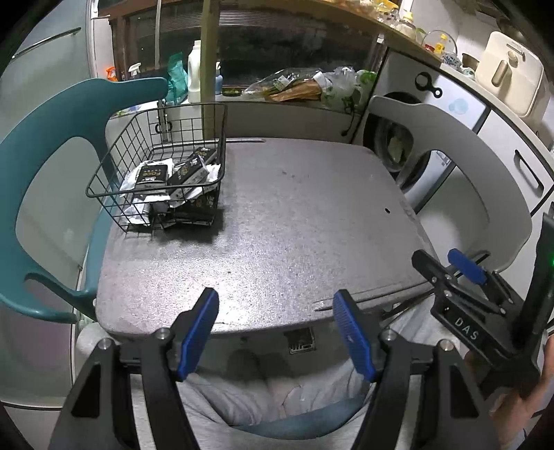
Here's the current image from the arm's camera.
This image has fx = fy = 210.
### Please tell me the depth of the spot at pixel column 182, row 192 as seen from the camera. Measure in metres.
0.252m.

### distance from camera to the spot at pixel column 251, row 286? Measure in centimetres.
29.0cm.

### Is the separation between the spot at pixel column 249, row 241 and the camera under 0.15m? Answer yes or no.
No.

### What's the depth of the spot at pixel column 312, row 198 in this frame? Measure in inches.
16.0in.

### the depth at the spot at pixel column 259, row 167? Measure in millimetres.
435mm.

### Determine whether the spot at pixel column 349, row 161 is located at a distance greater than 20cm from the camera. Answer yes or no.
Yes.

